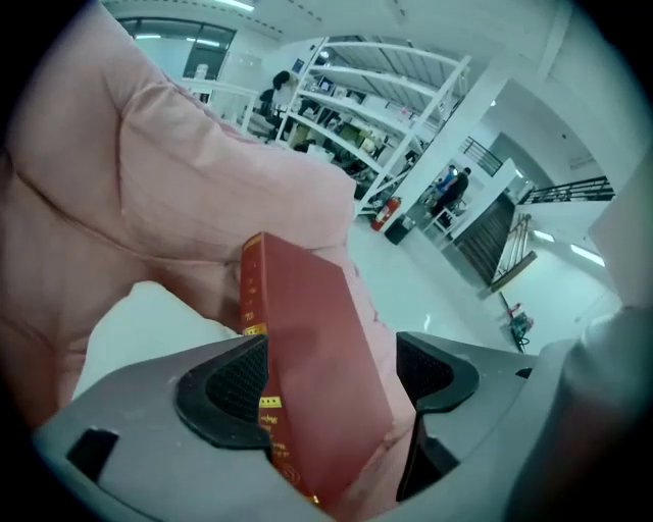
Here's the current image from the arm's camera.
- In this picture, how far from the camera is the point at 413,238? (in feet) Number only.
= 5.6
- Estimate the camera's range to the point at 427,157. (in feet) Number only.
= 4.1
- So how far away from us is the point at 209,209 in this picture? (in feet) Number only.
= 0.5
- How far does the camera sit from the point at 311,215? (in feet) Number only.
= 0.8
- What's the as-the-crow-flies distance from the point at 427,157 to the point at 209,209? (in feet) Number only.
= 6.2
